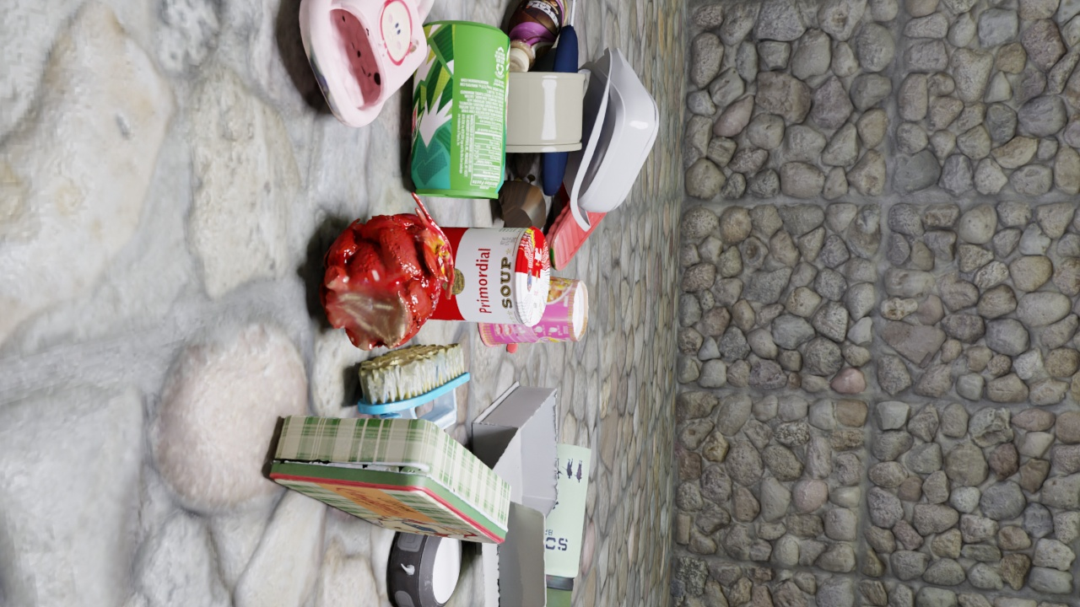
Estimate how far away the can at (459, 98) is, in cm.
68.2
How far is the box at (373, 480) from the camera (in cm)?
58.2
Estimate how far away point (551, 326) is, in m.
0.845
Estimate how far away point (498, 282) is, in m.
0.647
